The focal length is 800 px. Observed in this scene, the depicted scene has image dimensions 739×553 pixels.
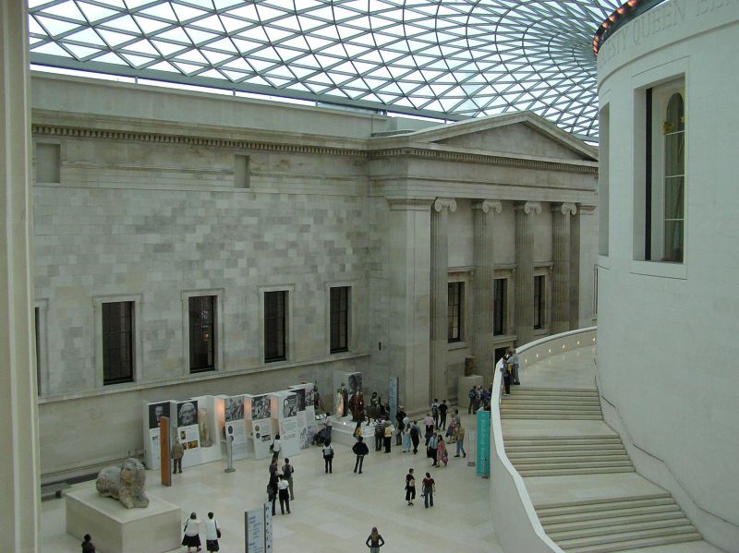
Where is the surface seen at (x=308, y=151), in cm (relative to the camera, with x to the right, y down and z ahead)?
(-249, -514, 3306)

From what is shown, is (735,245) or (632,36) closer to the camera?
(735,245)

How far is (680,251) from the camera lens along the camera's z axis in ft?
71.9

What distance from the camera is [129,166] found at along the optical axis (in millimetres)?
27688

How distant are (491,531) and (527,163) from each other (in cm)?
2349

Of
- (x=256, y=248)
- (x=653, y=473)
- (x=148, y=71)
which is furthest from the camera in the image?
(x=148, y=71)

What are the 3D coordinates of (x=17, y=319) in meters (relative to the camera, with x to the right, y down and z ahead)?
(-2.83, 0.35, 6.45)

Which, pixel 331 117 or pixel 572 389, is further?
pixel 331 117

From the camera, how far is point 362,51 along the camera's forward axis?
41.8 m

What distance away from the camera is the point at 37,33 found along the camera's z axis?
3294 centimetres

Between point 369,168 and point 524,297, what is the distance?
11.7 m

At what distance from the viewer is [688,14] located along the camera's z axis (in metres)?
19.4

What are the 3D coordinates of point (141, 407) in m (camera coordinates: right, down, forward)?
(-7.96, 4.58, 28.03)

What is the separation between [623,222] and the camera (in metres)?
23.4

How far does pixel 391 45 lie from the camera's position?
4228 cm

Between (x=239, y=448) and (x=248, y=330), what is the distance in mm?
4999

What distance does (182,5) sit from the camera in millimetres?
33906

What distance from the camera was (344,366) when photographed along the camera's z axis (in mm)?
34625

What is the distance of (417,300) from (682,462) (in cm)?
1624

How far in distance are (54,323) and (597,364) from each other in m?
18.6

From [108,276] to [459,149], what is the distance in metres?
16.5

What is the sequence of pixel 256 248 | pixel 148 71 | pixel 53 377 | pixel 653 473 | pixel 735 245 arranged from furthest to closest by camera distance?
pixel 148 71 → pixel 256 248 → pixel 53 377 → pixel 653 473 → pixel 735 245

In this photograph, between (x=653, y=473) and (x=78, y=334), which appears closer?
(x=653, y=473)
